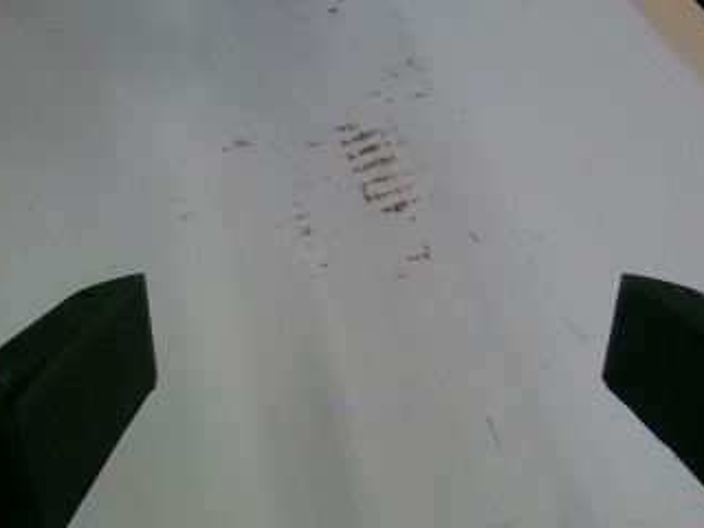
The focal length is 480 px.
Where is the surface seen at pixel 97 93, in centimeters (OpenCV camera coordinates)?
(-16.2, -10.9, 29.8)

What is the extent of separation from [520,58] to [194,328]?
0.294 meters

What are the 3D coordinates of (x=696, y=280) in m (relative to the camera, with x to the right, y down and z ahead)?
(0.195, 0.009, 0.276)

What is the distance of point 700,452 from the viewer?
7.8 centimetres

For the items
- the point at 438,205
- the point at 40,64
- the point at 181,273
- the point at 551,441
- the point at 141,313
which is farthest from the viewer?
the point at 40,64

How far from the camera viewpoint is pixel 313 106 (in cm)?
30.9

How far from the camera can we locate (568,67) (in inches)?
13.81

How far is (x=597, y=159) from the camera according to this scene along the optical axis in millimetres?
311

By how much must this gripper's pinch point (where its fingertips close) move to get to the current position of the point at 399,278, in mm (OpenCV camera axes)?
(20, 1, 146)

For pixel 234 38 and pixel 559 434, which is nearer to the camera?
pixel 559 434

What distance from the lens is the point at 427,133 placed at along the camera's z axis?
0.308 metres

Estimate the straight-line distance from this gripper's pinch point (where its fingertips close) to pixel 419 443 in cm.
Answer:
13.4

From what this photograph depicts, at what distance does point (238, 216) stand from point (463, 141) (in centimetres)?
14.9

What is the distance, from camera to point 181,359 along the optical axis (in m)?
0.227

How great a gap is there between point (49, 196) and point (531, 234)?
10.79 inches

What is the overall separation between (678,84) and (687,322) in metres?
0.359

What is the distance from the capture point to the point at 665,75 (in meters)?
0.355

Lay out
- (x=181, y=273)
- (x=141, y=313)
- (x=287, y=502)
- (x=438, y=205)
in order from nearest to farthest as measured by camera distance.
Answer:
(x=141, y=313)
(x=287, y=502)
(x=181, y=273)
(x=438, y=205)

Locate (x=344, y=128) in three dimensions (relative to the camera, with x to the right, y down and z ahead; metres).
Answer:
(-0.005, -0.086, 0.303)

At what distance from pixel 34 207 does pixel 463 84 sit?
0.279 m

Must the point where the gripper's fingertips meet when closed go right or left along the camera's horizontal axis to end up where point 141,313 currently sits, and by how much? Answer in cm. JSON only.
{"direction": "left", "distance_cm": 4.3}

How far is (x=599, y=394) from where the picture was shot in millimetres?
239

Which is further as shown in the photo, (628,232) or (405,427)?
(628,232)

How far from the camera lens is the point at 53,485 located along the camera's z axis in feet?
0.204

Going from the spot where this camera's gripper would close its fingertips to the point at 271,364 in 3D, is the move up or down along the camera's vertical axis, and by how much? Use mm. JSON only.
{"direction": "down", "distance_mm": 42}

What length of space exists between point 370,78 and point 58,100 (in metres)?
0.202

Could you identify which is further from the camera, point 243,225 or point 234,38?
point 234,38
